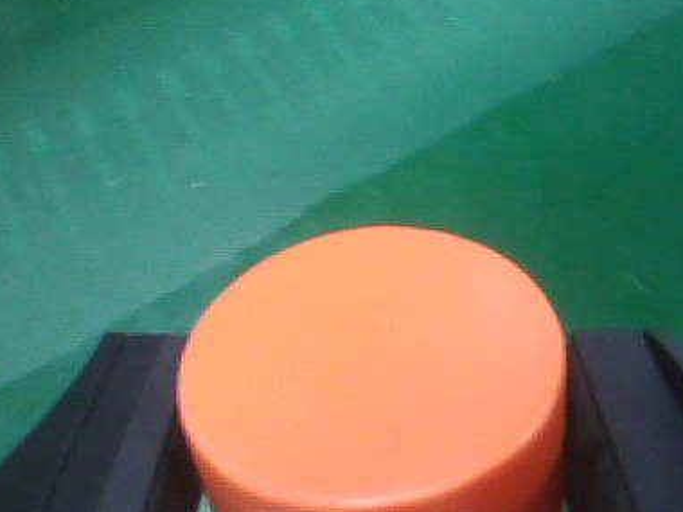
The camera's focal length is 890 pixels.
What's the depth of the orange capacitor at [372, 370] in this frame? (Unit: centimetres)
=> Around 9.8cm.
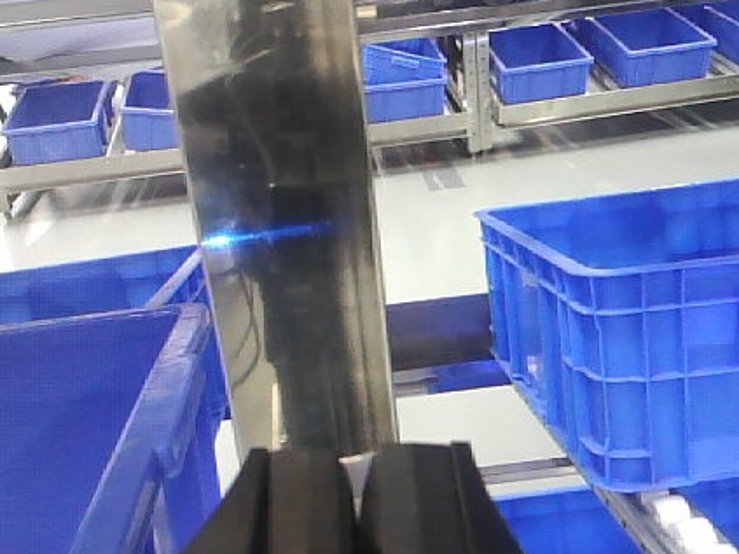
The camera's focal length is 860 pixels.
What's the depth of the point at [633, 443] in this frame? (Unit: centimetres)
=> Around 58.0cm.
